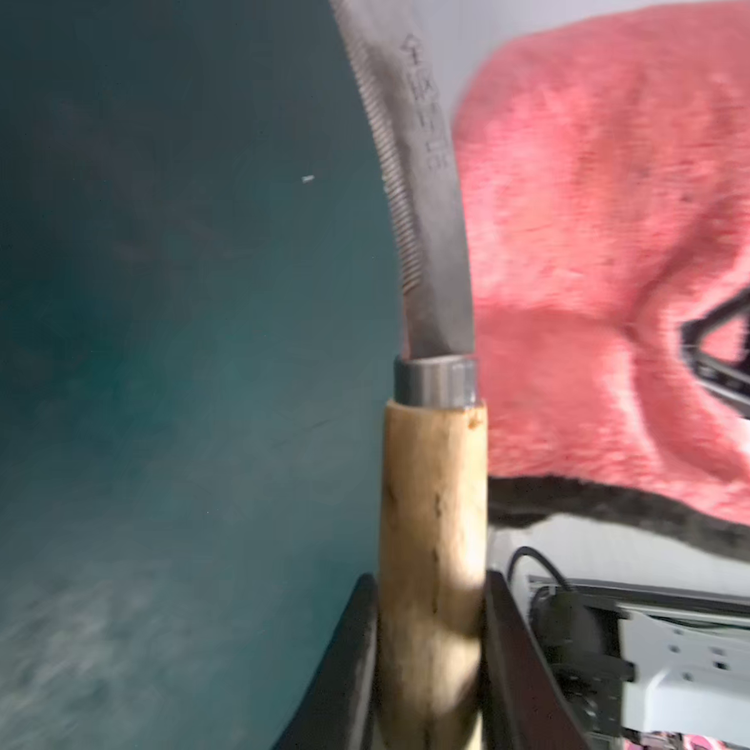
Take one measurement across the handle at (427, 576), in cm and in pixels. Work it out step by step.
Real size ≈ 1.7 cm
Endpoints: (379, 575), (484, 578)
Size in pixels = √((484 - 379)² + (578 - 575)²) = 105 px
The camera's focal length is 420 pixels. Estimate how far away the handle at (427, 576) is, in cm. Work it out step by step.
Depth = focal length · real size / size in pixels = 420 · 1.7 / 105 = 6.8 cm
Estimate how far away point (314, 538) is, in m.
0.233
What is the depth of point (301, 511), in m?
0.225
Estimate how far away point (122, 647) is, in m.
0.140
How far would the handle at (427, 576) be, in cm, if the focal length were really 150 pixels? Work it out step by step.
Depth = focal length · real size / size in pixels = 150 · 1.7 / 105 = 2.4 cm
